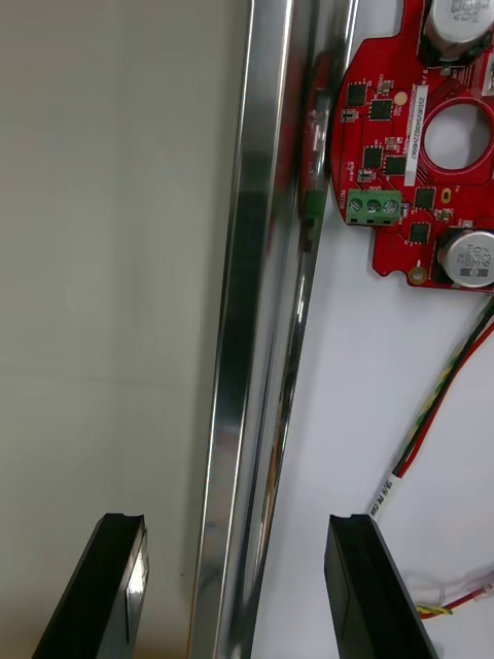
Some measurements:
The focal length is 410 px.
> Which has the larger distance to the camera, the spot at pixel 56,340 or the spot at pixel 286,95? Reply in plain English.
The spot at pixel 56,340 is the more distant one.
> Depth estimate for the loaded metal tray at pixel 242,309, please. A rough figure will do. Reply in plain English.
The loaded metal tray at pixel 242,309 sits about 0.12m away.
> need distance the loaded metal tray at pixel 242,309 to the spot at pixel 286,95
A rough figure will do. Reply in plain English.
approx 0.06m
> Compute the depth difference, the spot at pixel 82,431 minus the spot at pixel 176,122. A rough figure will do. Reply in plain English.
Something like 0.04m.
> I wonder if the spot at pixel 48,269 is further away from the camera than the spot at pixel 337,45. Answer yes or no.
yes
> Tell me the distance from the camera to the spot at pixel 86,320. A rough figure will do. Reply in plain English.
Depth: 0.16m.
